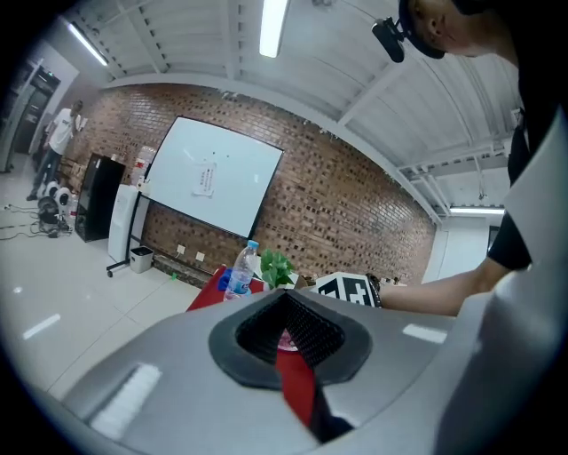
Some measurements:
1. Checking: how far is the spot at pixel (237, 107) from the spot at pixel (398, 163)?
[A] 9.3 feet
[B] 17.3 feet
[A]
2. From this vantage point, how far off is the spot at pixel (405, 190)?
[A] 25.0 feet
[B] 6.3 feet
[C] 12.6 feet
[B]
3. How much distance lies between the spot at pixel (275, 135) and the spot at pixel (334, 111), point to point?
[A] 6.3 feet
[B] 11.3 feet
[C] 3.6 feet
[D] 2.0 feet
[C]
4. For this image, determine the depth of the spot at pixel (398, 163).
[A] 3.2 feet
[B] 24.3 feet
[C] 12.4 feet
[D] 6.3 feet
[D]
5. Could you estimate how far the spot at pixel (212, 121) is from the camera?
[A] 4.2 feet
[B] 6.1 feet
[A]
